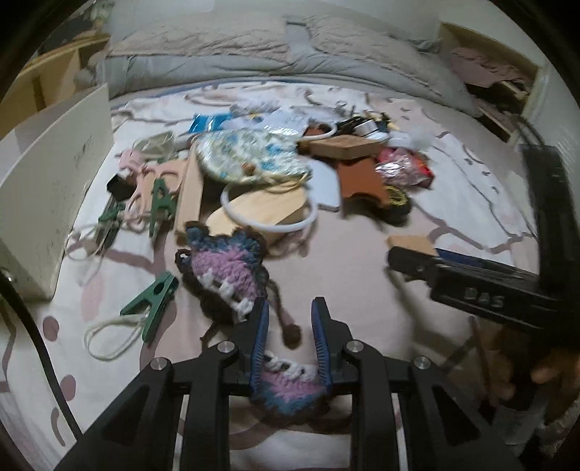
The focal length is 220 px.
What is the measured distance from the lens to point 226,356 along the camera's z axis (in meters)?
0.073

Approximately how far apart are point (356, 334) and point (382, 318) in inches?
0.99

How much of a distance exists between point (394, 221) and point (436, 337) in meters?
0.121

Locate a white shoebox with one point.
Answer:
(46,189)

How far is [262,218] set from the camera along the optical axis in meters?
0.163

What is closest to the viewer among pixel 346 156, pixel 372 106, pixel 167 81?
pixel 346 156

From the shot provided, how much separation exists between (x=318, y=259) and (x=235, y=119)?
24.7 centimetres

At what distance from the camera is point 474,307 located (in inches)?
3.05

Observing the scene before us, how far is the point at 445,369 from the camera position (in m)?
0.122

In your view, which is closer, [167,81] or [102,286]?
[102,286]

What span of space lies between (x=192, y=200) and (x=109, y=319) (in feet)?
0.384

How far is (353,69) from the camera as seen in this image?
632 millimetres

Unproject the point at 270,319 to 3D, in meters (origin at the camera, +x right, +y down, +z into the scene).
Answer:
(-0.011, 0.046, 0.141)

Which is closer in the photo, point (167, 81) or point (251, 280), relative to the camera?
point (251, 280)

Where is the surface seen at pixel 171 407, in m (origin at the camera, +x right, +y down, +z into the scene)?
(-0.041, 0.055, 0.056)

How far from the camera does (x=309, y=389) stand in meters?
0.103

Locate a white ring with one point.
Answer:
(267, 213)

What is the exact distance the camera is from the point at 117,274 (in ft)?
0.464

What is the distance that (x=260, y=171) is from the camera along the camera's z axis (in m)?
0.178
